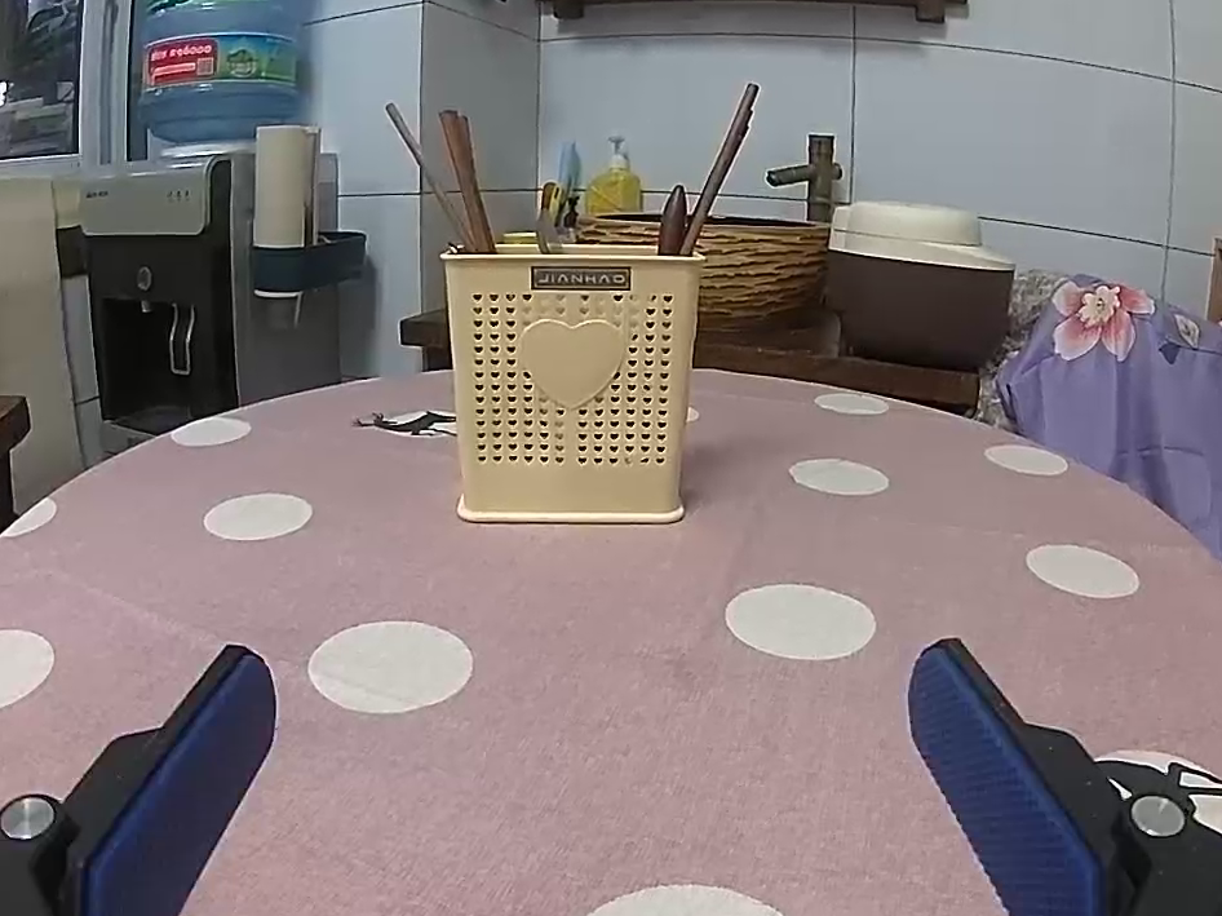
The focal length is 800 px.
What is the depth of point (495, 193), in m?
1.343
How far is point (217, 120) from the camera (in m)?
1.007
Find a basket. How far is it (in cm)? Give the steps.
Location: (571, 350)
Edge pixels: (573, 247), (576, 521)
Size in the image = √((576 − 573)² + (521 − 247)²) = 274 px
True size ≈ 15.8 cm
Distance from the camera = focal length × true size ÷ size in the image = 800 × 15.8 ÷ 274 = 46.1 cm
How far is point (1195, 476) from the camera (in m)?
0.697
